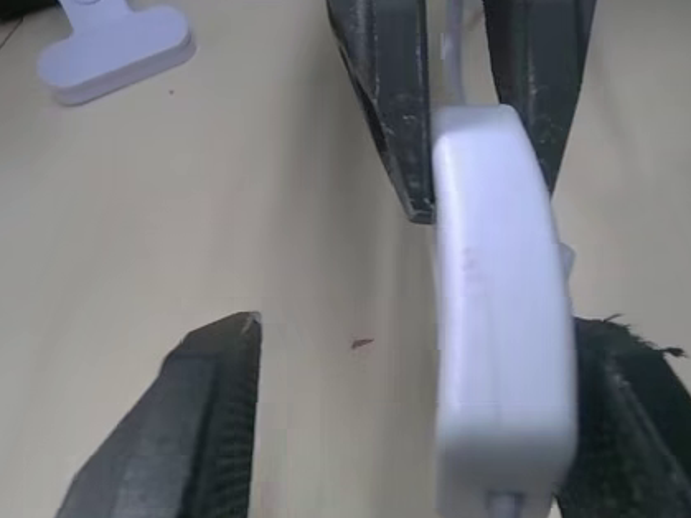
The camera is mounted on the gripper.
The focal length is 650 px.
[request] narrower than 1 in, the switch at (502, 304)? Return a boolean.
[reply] True
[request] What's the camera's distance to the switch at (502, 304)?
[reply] Somewhere near 2.7 in.
